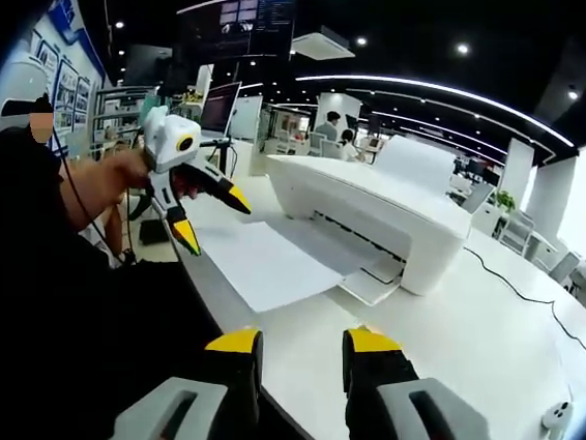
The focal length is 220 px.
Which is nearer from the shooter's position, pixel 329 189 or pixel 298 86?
pixel 329 189

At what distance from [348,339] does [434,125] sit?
6223 millimetres

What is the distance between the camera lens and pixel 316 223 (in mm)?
483

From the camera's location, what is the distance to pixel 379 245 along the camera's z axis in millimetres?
404

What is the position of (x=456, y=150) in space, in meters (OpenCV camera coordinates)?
(4.183, -1.880, 4.274)

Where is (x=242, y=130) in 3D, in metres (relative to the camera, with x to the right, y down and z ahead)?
(-0.674, -1.193, 2.690)

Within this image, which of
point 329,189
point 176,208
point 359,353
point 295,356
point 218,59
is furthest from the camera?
point 218,59

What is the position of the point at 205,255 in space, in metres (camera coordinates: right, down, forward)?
(-0.147, 0.058, 0.342)

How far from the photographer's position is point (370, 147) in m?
3.371

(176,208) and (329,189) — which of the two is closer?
(176,208)

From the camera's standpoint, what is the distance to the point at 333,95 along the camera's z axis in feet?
14.870

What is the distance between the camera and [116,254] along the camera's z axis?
42.27 inches

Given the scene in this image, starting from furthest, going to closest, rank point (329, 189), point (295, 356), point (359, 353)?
point (329, 189) > point (295, 356) > point (359, 353)

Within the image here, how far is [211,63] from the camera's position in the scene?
2.457ft

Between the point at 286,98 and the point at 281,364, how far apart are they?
225.82 inches

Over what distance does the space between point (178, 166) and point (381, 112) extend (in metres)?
5.700

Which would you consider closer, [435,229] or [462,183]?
[435,229]

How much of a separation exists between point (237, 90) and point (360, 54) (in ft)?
11.847

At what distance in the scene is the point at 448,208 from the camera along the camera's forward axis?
328 mm

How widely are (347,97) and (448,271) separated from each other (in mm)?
5238

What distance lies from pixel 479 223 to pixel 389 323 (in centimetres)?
304.6

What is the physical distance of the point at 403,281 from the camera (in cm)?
31.9

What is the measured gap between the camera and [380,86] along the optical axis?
4156 mm
